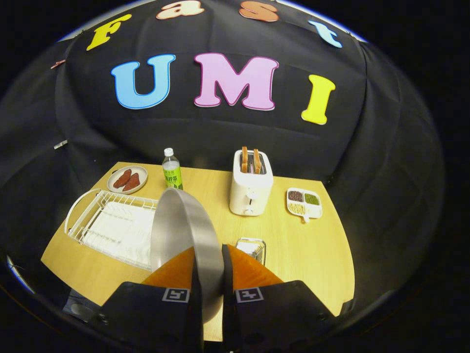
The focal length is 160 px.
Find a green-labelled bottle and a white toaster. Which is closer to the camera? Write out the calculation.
Green-labelled bottle: pixel (172, 169), depth ~ 49.4 cm
White toaster: pixel (250, 184), depth ~ 42.5 cm
Comparison: 42.5 < 49.4
Closer: white toaster
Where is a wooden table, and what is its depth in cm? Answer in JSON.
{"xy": [308, 250], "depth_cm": 38.9}
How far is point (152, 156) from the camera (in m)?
0.779
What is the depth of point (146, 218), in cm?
47.5
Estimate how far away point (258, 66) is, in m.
0.454
